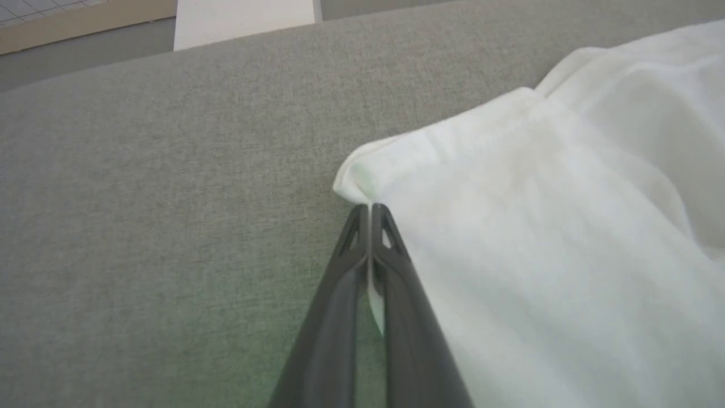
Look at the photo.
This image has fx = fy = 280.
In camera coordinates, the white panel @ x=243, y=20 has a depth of 43.4 centimeters.
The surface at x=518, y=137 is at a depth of 13.1 centimeters.
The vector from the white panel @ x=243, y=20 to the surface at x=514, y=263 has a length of 50.7 centimeters.
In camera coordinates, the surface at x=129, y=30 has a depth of 64.0 centimeters.
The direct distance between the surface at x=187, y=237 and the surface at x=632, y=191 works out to 19.9 centimeters.
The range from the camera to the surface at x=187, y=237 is 12.5 centimeters.
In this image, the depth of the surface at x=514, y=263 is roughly 11.0 centimeters.
